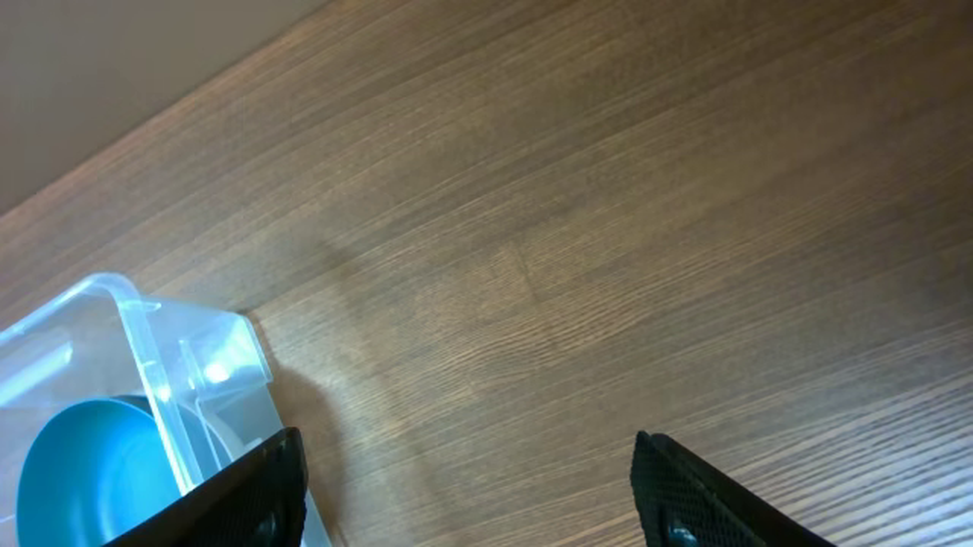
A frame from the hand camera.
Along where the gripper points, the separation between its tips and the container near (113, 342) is 251 mm.
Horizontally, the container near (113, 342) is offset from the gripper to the left.
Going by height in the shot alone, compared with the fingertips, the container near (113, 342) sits higher.
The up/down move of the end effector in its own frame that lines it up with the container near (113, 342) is 138 mm down.
